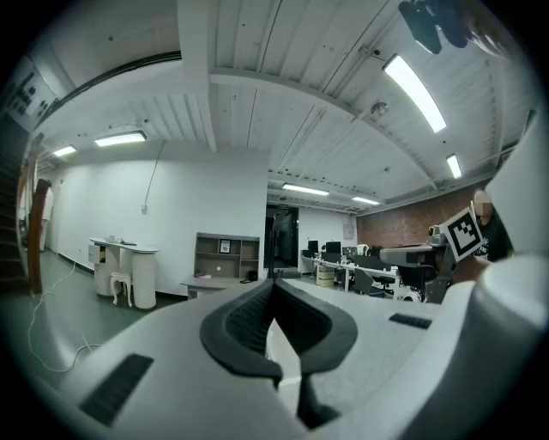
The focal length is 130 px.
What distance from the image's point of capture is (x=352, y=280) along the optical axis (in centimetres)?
293.7

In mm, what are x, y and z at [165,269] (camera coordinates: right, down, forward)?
(-1576, 766, 1523)

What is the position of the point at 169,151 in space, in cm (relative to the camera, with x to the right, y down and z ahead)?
(-181.2, -117.5, 179.5)

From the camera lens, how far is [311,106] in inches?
52.43

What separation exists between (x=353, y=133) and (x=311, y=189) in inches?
56.26

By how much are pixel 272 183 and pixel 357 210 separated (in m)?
3.619

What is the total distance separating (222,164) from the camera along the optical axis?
2.002m

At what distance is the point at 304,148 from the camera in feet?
7.049

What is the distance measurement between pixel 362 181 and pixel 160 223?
4525 millimetres

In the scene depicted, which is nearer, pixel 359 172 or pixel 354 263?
pixel 354 263

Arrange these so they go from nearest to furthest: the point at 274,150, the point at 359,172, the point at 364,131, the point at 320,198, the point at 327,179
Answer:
the point at 364,131 < the point at 274,150 < the point at 359,172 < the point at 327,179 < the point at 320,198

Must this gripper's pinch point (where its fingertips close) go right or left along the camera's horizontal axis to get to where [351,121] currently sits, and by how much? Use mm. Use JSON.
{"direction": "right", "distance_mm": 997}

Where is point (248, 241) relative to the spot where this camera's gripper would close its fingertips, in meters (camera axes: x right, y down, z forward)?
(-0.348, 0.299, 1.743)

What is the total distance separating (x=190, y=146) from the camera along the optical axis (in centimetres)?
190.8

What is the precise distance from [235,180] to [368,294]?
9.393 ft

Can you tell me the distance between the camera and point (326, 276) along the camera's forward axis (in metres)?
3.375

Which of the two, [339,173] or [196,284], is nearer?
[196,284]

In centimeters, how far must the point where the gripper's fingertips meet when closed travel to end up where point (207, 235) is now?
188.3

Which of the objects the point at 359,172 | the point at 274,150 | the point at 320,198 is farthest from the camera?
the point at 320,198

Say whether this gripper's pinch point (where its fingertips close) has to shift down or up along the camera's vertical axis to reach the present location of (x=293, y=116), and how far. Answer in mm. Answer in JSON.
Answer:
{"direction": "up", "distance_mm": 1463}

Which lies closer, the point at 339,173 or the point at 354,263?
the point at 354,263

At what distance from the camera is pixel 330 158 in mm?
2356

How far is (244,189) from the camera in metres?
2.028

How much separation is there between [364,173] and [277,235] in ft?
8.485

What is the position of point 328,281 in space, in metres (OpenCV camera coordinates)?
(1.639, 1.847, 3.355)

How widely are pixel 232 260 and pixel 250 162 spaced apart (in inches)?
64.34

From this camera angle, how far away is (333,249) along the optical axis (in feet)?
10.108
